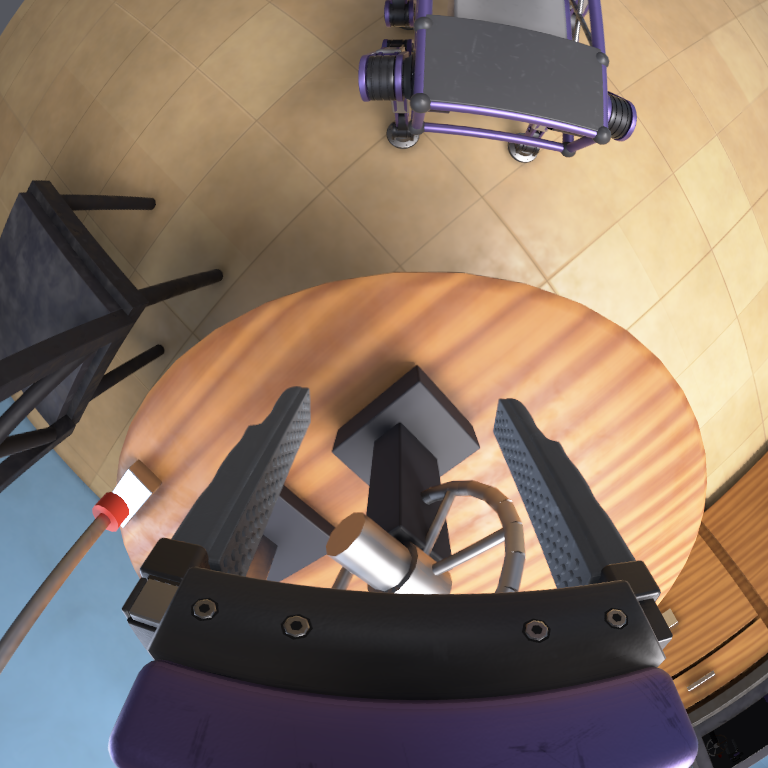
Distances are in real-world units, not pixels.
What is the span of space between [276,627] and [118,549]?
1.99 m

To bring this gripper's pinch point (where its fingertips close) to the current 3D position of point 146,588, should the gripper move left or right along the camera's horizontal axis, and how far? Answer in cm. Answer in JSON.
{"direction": "left", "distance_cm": 5.5}

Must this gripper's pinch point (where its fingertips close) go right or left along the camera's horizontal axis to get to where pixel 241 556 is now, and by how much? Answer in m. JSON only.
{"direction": "left", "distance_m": 0.044}

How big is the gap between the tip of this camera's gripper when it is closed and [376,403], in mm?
243

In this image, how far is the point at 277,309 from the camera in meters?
0.40

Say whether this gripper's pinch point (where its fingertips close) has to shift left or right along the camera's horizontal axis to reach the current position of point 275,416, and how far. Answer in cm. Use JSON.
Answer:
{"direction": "left", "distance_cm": 4.8}

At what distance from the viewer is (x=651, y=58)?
2.517 ft

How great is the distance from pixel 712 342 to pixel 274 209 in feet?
5.38

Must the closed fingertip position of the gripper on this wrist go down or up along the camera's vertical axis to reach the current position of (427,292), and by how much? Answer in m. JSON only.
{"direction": "up", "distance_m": 0.105}

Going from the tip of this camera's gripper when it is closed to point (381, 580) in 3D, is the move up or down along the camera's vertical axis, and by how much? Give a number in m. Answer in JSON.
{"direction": "down", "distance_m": 0.106}

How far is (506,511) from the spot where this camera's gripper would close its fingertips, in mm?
104

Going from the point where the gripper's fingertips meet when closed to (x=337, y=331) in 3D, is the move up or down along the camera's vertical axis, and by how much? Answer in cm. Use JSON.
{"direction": "up", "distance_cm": 6.7}

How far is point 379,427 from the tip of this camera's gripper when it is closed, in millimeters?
220

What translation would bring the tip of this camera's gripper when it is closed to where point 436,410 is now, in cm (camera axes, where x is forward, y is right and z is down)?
(20.8, 4.2, 1.4)

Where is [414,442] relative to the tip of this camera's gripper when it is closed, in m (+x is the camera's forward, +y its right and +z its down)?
(0.206, 0.021, 0.045)

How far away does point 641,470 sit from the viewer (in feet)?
1.52

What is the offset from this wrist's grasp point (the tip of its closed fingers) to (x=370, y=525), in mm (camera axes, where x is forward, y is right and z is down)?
(49, -16, 71)

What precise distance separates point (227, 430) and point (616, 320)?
120.8 centimetres

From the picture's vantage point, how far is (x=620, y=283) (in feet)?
3.55

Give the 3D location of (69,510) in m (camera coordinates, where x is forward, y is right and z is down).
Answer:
(1.324, -1.452, 0.584)
